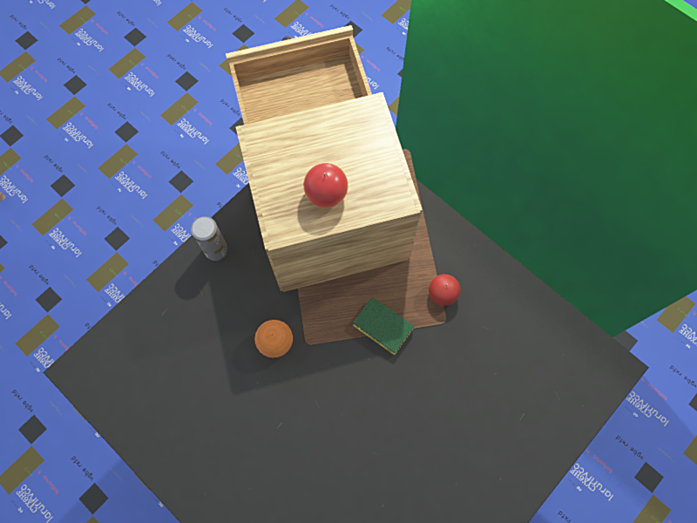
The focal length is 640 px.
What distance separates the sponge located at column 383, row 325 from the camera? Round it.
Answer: 1.4 metres.
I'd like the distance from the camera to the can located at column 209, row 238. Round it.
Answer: 1.3 metres.
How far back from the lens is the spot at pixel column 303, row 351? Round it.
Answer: 1.4 metres.
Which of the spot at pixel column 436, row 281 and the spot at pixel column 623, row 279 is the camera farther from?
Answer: The spot at pixel column 623, row 279.
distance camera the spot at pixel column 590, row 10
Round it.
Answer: 1.2 metres.
